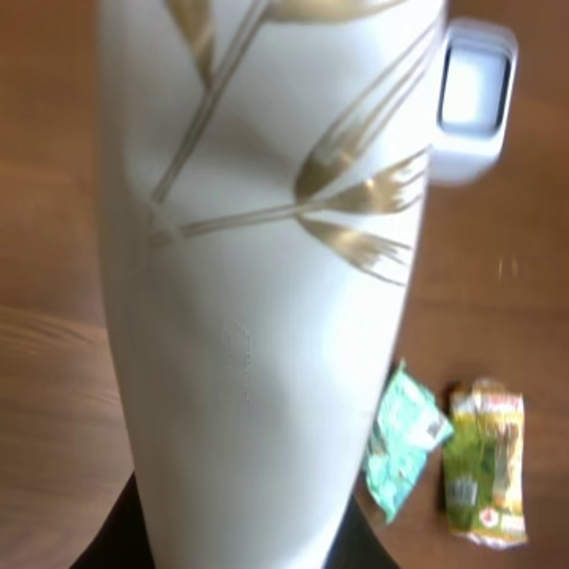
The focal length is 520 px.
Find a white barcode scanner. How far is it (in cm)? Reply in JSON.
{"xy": [479, 46], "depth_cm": 47.5}
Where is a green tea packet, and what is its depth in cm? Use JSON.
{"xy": [482, 451], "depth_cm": 46.2}
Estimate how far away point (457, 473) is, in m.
0.469
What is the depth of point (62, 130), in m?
0.454
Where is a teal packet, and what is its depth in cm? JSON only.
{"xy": [413, 427], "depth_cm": 46.2}
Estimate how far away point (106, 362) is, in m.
0.428
